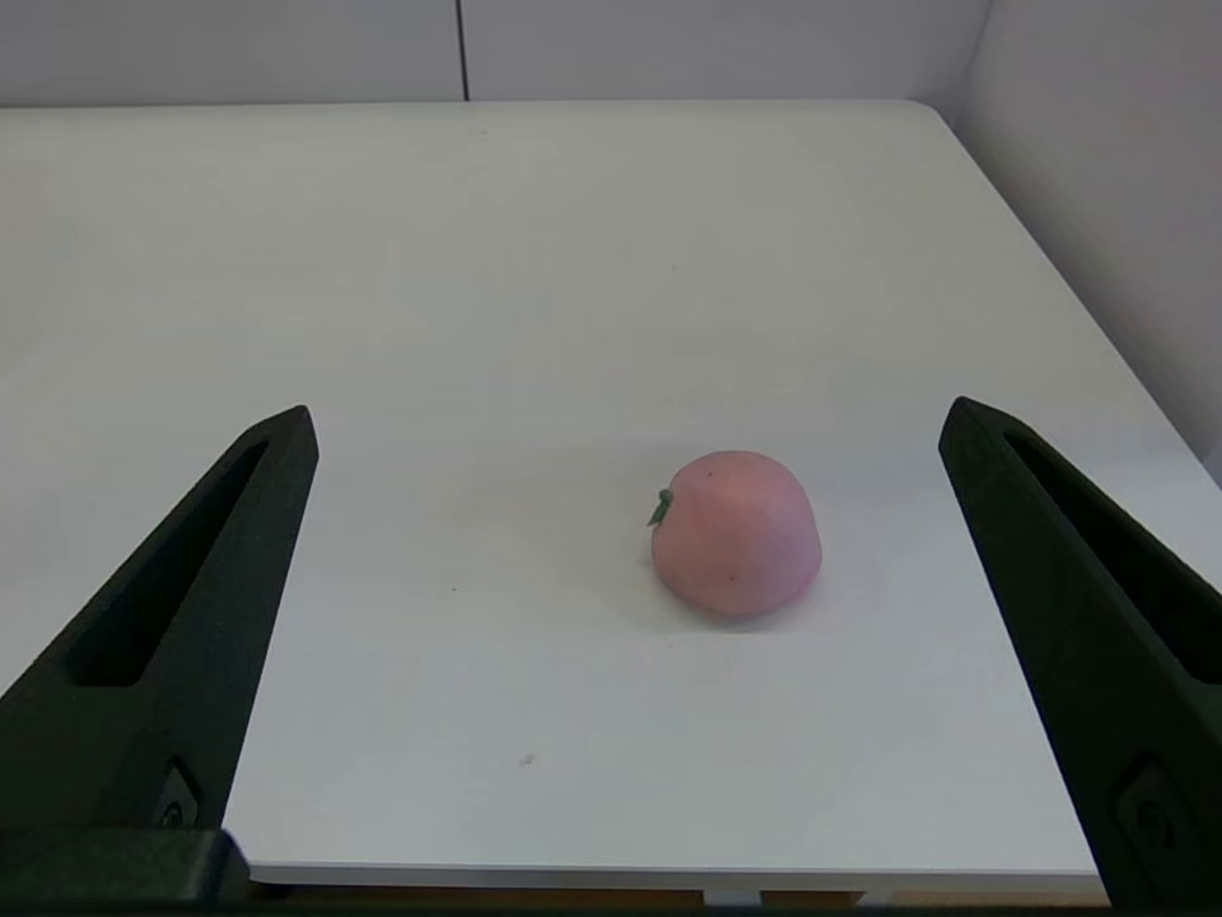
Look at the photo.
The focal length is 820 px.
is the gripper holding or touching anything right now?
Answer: nothing, the fingers are open and empty
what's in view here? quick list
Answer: round pink fruit-like object, white tabletop, two dark gripper fingers, pale walls
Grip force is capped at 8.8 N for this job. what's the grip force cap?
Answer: 8.8 N
For my lab report, what is the width of the peach at (738, 533) (mm)?
Answer: 57 millimetres
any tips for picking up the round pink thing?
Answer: grip gently around its middle, it may roll
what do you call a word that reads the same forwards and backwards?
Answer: a palindrome
i need the depth for the peach at (738, 533)
Measure in mm.
Answer: 269 millimetres
